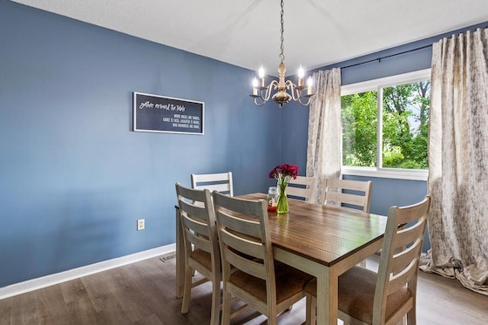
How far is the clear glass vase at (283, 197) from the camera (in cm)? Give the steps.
Opposite edges: (282, 184), (282, 214)
Physical size ≈ 23.2 cm
Apparent size = 214 - 184 = 30 px
Focal length ≈ 260 px
Distance = focal length × physical size / apparent size = 260 × 23.2 / 30 = 201.1 cm
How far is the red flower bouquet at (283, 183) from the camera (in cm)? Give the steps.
Opposite edges: (290, 164), (277, 214)
Physical size ≈ 38.8 cm
Apparent size = √((290 - 277)² + (214 - 164)²) = 52 px
Distance = focal length × physical size / apparent size = 260 × 38.8 / 52 = 194.0 cm
